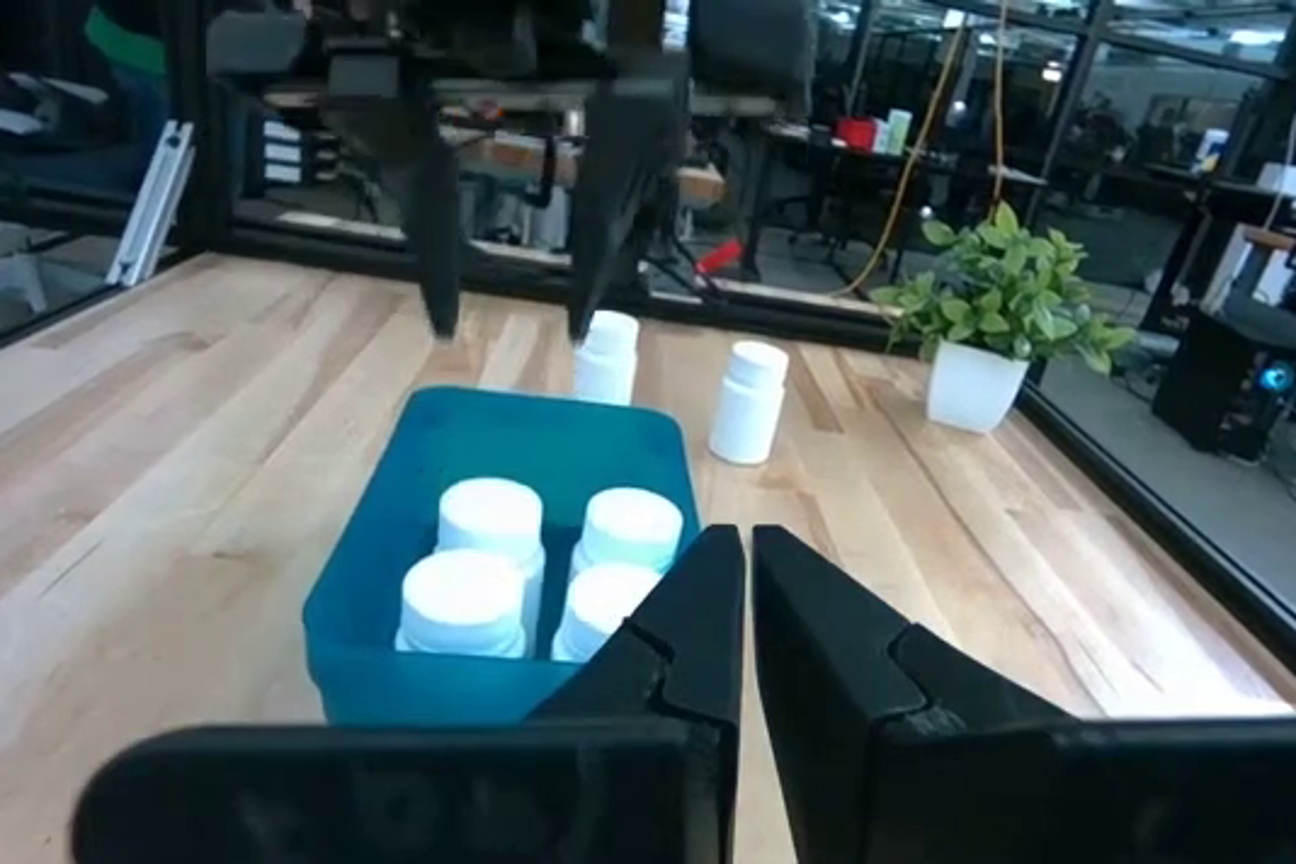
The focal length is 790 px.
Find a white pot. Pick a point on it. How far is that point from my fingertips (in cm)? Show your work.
Where the fingertips would meet: pixel (763, 569), depth ≈ 10.9 cm
White pot: pixel (974, 379), depth ≈ 58.8 cm
Forward = object depth − fingertip depth = 58.8 − 10.9 = 47.9 cm
Right of the fingertips ≈ 20.4 cm
Down from the fingertips ≈ -6.0 cm
Distance = √(forward² + right² + down²) = √(47.9² + 20.4² + (-6.0)²) = 52.4 cm
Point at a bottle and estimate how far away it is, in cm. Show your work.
Location: (743, 435)
Edge pixels: (736, 463), (763, 342)
Apparent span = √((763 − 736)² + (463 − 342)²) = 124 px
Actual span ≈ 7.7 cm
Distance from the camera = focal length × actual span ÷ apparent span = 790 × 7.7 ÷ 124 = 49.1 cm
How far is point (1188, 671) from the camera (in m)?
0.384
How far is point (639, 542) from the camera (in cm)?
23.3
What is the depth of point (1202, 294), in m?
3.577
